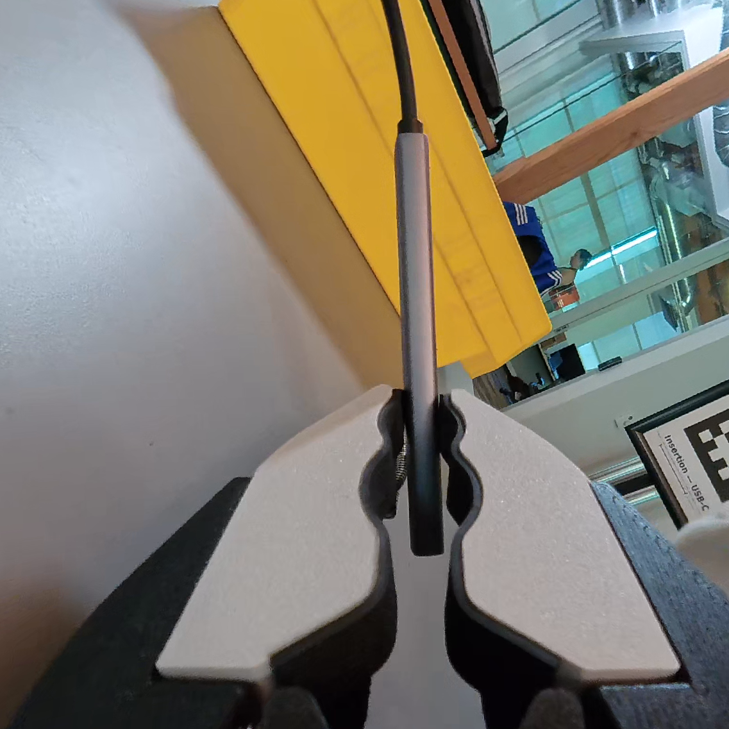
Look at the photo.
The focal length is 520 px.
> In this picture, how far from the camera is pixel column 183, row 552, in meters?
Pixel column 183, row 552 has a depth from the camera of 0.08 meters.
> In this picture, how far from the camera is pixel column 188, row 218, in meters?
Pixel column 188, row 218 sits 0.20 meters from the camera.
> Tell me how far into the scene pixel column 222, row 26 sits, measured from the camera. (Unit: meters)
The estimated depth of pixel column 222, row 26 from the camera is 0.33 meters.
